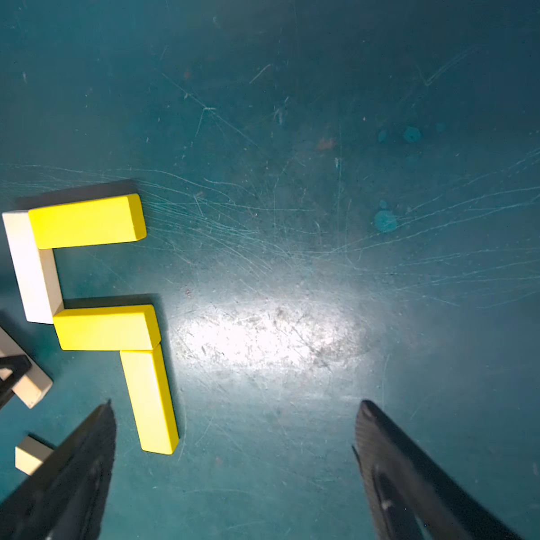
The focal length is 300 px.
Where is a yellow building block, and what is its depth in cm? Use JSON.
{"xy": [96, 329], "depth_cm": 23.7}
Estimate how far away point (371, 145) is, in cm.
16.9
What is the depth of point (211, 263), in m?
0.21
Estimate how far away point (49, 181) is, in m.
0.23
